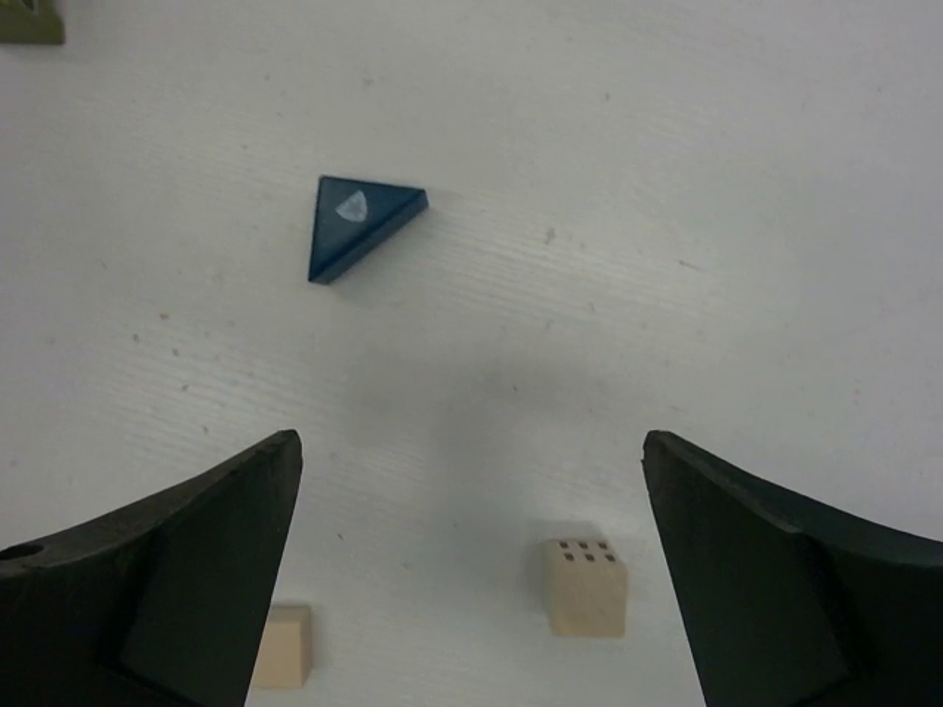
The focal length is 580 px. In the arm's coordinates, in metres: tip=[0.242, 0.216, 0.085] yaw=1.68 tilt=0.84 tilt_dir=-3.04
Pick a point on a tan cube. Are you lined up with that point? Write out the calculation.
Tan cube: at (288, 648)
Spot straight below the gripper: (479, 395)
Gap right in the image ~ -0.079 m
Gap up in the image ~ -0.105 m
Image right, in the arm's axes = (cos(yaw), sin(yaw)) = (cos(1.68), sin(1.68)) = (-0.109, 0.994)
Image up, in the arm's axes = (-sin(yaw), cos(yaw)) = (-0.994, -0.109)
Move = gap right * image right + gap up * image up = -0.079 * (-0.109, 0.994) + (-0.105) * (-0.994, -0.109) = (0.113, -0.067) m
Goal = tip + move = (0.242, 0.216) + (0.113, -0.067) = (0.355, 0.149) m
Length of the move = sqrt(0.113**2 + (-0.067)**2) = 0.131 m
Lined up (within 0.02 m)? 0.131 >= 0.02, so no
